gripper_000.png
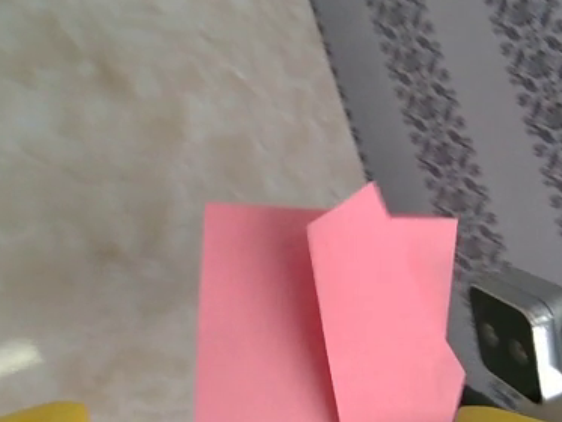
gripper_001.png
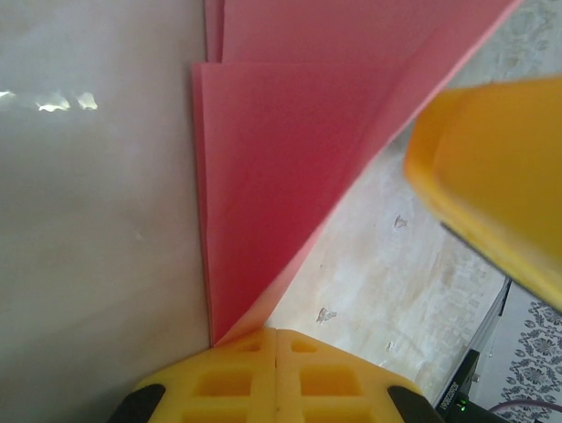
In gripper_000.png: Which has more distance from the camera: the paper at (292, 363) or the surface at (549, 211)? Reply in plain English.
Measured from the camera, the farther of the surface at (549, 211) and the paper at (292, 363) is the surface at (549, 211).
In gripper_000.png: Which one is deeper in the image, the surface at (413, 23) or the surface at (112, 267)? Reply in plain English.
Of the surface at (112, 267) and the surface at (413, 23), the more distant from the viewpoint is the surface at (413, 23).
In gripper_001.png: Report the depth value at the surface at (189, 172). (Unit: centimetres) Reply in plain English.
The z-distance from the camera to the surface at (189, 172) is 6.3 cm.
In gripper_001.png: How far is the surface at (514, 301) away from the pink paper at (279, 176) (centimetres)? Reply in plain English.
The straight-line distance between the surface at (514, 301) and the pink paper at (279, 176) is 66.4 cm.
